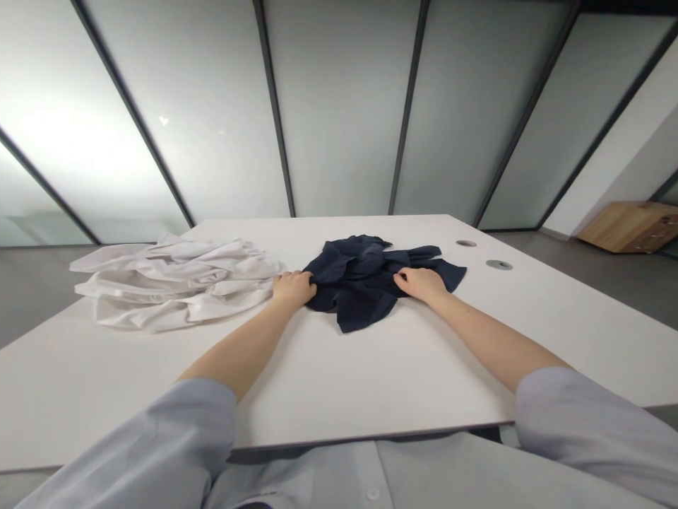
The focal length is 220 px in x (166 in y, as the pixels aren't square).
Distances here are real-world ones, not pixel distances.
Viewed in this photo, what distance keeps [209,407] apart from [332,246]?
54.5 centimetres

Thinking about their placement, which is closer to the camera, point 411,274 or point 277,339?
point 277,339

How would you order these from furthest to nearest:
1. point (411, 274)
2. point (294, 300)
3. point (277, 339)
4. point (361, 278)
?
point (361, 278)
point (411, 274)
point (294, 300)
point (277, 339)

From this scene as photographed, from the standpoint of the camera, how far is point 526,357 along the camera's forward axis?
11.59 inches

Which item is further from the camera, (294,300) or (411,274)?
(411,274)

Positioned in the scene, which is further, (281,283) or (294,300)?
(281,283)

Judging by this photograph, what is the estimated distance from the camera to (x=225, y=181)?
79.51 inches

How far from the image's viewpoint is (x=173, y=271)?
424mm

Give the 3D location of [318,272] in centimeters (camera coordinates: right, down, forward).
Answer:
(-5.3, 6.1, 57.0)

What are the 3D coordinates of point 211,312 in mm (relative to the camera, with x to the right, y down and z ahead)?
(-258, 155, 448)

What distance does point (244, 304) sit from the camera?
0.476 meters

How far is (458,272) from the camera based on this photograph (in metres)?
0.591

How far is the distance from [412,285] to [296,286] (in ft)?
0.815

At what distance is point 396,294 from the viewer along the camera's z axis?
495mm

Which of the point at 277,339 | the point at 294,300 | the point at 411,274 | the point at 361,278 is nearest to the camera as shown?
the point at 277,339

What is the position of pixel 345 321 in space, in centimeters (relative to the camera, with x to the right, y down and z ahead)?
(1.3, 16.9, 41.7)

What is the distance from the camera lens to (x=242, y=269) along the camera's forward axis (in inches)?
20.07

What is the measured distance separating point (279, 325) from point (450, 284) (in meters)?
0.423

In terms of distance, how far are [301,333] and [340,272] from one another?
211mm

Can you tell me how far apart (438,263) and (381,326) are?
33.5cm

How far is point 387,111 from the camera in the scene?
66.78 inches

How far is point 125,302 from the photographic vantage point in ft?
1.554

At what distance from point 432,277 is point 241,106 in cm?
205.2
